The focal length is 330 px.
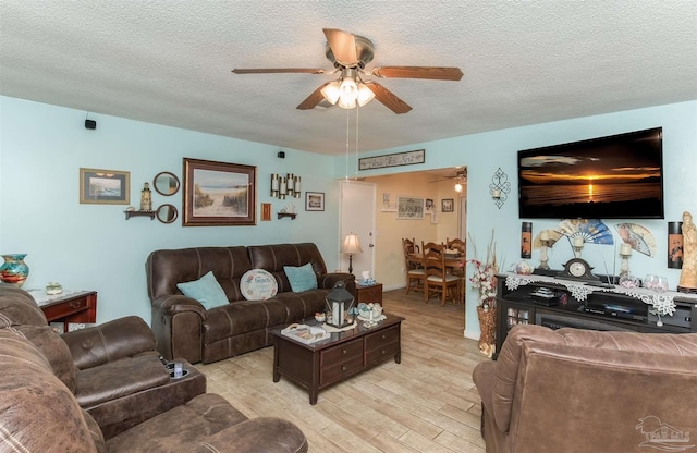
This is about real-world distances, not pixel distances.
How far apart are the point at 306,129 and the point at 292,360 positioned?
248cm

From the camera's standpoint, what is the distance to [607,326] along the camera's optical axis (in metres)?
2.74

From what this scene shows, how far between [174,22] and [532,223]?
3510mm

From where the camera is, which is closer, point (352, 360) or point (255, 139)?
point (352, 360)

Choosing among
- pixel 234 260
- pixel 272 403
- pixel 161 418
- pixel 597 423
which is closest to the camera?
pixel 597 423

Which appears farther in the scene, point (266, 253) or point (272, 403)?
point (266, 253)

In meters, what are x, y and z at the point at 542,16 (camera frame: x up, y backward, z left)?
(1.03, -1.63, -0.95)

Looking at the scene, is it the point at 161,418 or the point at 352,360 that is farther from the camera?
the point at 352,360

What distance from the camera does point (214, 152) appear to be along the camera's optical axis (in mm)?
4188

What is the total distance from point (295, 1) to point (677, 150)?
10.6ft

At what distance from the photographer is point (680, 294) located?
2.54 meters

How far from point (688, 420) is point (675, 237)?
2.26 metres

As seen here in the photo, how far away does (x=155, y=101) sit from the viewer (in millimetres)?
2959

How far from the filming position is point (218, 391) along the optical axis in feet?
8.75

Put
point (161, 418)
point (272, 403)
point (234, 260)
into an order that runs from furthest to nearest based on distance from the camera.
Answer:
point (234, 260)
point (272, 403)
point (161, 418)

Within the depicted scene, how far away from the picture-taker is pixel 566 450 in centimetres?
123

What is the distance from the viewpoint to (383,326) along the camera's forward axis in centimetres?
300

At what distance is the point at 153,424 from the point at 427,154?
3.92 m

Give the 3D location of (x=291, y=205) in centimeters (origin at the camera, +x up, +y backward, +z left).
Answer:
(32, -498, 86)

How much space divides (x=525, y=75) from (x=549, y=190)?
143 centimetres

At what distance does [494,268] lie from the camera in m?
3.71

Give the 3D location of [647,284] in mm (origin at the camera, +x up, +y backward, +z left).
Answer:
(-481, -2746, -2469)

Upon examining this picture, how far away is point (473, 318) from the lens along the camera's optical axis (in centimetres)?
398
